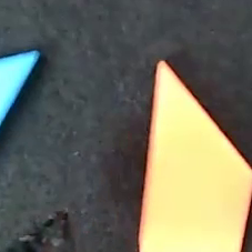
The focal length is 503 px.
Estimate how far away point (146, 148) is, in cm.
12.7
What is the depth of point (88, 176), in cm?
13.0
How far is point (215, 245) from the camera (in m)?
0.133
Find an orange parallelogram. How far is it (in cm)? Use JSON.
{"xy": [195, 198], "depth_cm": 12.8}
